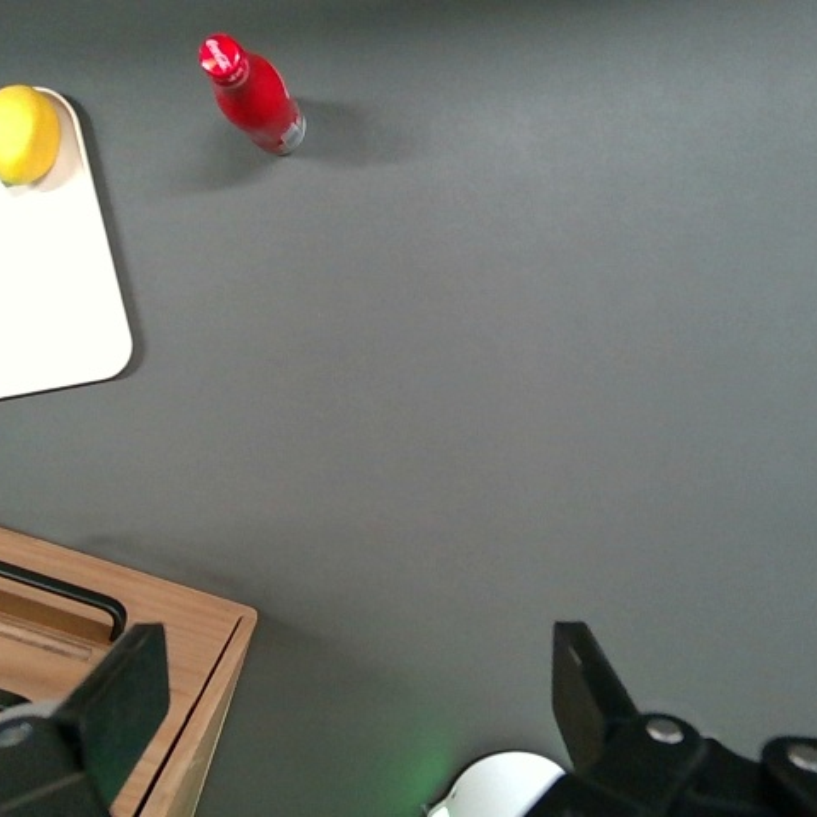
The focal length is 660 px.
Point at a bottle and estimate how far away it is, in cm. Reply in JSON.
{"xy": [247, 85], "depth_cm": 44.9}
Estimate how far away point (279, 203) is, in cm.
59.8
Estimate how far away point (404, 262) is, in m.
0.61
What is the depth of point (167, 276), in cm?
60.8
